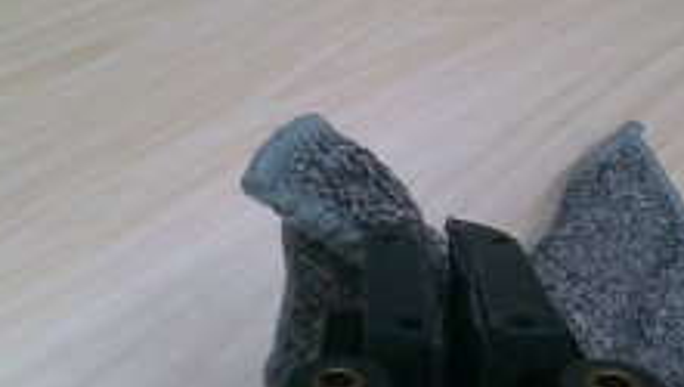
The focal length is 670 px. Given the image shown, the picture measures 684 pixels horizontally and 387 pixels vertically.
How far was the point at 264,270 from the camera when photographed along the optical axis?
0.213 m

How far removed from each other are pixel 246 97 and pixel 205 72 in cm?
1.9

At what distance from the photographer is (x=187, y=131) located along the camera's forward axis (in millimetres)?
240

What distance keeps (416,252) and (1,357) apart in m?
0.153

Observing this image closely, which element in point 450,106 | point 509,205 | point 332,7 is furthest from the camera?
point 332,7

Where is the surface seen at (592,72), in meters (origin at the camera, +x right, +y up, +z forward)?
(0.095, 0.045, 0.252)

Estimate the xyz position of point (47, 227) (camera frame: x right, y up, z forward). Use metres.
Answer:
(-0.094, -0.011, 0.221)

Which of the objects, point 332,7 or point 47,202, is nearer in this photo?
point 47,202

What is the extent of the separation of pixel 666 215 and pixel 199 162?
0.519 ft

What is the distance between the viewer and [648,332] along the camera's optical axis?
199mm

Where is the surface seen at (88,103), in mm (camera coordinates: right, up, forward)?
(-89, 31, 246)

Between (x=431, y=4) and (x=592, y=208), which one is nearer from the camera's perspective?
(x=592, y=208)

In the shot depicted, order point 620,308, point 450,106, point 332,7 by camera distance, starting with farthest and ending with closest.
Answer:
point 332,7
point 450,106
point 620,308

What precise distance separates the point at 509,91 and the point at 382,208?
0.447 ft

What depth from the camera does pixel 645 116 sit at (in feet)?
0.793

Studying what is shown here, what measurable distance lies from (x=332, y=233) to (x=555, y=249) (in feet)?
0.367

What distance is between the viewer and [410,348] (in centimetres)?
7.9

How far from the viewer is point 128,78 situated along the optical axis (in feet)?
0.824

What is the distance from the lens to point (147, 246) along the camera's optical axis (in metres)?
0.217

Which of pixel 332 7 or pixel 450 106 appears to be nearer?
pixel 450 106

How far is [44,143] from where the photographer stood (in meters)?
0.237

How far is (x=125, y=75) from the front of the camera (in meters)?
0.252

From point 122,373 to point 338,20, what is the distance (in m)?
0.151
